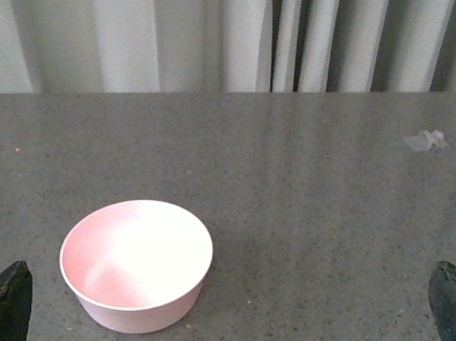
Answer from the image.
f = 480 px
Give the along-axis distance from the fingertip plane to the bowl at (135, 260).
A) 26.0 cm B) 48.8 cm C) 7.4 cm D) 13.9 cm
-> A) 26.0 cm
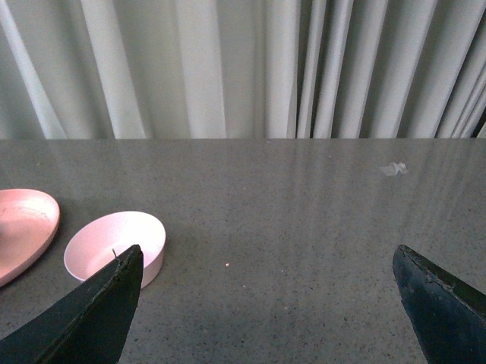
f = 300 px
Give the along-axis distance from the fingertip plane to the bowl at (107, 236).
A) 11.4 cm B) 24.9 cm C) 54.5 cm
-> B) 24.9 cm
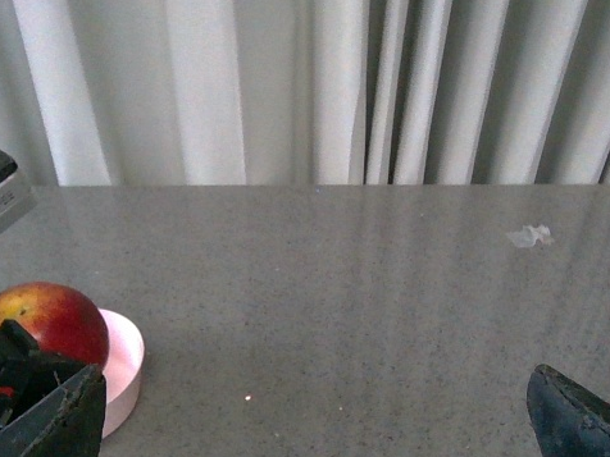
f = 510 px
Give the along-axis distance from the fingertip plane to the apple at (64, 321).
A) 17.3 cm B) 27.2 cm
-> A) 17.3 cm
